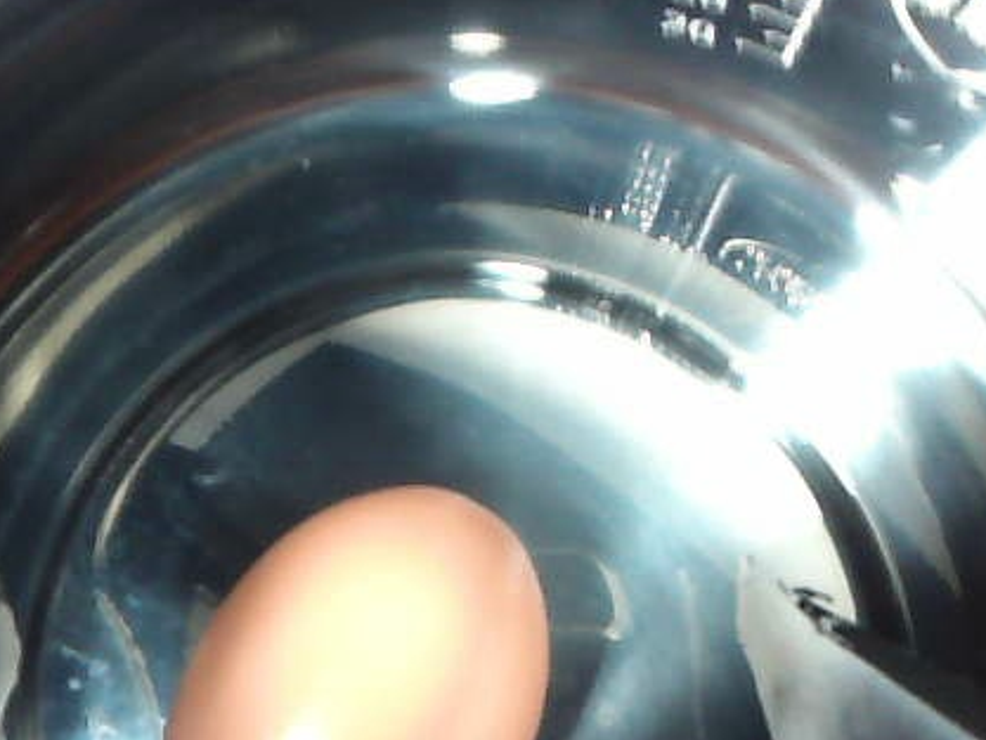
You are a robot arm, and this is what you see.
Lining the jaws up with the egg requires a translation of 0.003 m to the left and 0.001 m down.
